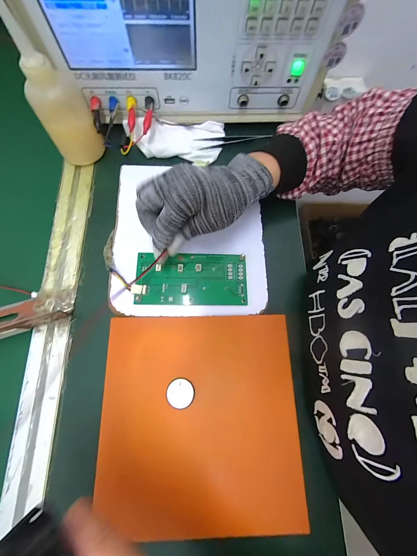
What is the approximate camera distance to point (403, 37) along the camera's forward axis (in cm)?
40.7

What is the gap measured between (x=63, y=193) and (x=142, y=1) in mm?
236

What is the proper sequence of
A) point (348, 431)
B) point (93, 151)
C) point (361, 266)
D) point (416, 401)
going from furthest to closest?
point (93, 151), point (361, 266), point (348, 431), point (416, 401)

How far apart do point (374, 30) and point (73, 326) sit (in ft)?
2.17

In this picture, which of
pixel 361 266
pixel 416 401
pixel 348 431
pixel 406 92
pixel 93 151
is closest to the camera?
pixel 416 401

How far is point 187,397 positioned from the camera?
24.0cm

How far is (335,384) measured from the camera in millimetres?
206

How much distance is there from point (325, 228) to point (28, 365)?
3.347 feet

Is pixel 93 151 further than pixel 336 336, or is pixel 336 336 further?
pixel 93 151

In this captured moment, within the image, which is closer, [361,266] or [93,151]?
[361,266]

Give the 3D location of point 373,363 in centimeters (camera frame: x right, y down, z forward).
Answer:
(13.3, 6.9, 18.6)

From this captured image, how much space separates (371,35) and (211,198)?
1.573ft

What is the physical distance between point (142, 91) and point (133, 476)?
44.9 cm

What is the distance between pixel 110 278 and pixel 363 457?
29.5 cm

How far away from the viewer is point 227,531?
21.1 centimetres

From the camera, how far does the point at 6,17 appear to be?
20.9cm

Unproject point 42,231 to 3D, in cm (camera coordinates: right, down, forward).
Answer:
(-34.6, -9.6, 48.1)

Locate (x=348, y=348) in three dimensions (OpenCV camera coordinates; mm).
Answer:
(124, 62, 203)

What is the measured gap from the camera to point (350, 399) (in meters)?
0.19

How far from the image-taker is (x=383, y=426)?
16.7cm

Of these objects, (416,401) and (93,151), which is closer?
(416,401)

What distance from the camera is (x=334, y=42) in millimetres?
265

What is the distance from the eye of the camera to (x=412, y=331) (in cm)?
17.4
